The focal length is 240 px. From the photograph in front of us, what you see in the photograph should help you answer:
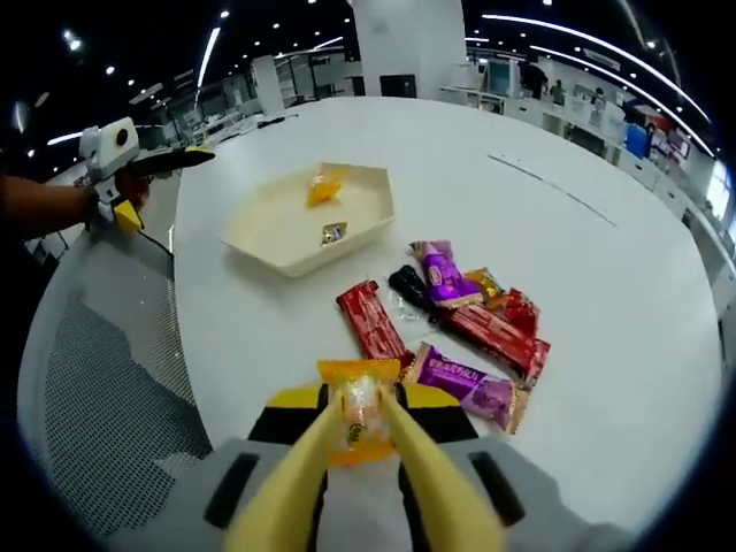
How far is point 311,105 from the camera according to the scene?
1280mm

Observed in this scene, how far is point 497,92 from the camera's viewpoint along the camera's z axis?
5.042 feet

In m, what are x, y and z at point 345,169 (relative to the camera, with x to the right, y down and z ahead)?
(-0.027, -0.157, 0.324)

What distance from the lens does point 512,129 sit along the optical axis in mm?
571

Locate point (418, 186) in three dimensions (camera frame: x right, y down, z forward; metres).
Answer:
(0.077, -0.131, 0.324)

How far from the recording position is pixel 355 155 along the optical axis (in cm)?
43.3

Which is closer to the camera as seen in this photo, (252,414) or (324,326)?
(252,414)

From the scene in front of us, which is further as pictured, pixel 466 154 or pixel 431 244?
pixel 466 154

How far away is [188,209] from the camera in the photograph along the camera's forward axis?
16.16 inches

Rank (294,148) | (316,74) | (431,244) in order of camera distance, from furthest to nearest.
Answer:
1. (316,74)
2. (294,148)
3. (431,244)

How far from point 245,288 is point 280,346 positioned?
86 millimetres

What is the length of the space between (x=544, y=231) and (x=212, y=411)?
39.6 centimetres

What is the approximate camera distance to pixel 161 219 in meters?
2.523

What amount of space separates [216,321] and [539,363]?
0.935 feet

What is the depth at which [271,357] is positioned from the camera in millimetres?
178

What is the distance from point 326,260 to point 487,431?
0.641 feet

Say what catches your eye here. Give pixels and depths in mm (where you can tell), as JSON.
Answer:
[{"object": "cream hexagonal tray", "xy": [301, 220], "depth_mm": 291}, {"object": "white table", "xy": [598, 288]}]

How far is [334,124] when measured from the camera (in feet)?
2.237
